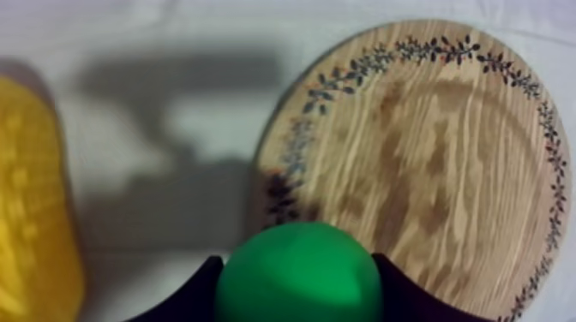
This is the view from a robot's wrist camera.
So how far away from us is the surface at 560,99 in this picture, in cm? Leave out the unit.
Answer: 25.8
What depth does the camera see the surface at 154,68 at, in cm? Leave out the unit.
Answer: 22.8
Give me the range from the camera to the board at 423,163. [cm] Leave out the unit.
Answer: 24.7
